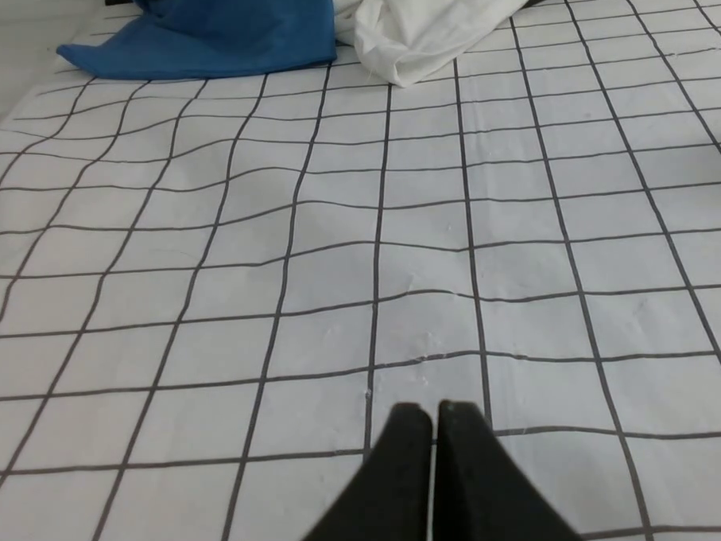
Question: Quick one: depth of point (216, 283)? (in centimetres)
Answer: 35.6

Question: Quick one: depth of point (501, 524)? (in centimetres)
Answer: 7.8

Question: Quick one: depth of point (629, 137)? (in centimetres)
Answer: 39.6

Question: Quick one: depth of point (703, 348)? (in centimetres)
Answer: 27.7

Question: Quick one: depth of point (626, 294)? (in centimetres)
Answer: 30.5

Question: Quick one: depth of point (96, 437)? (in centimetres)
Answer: 29.5

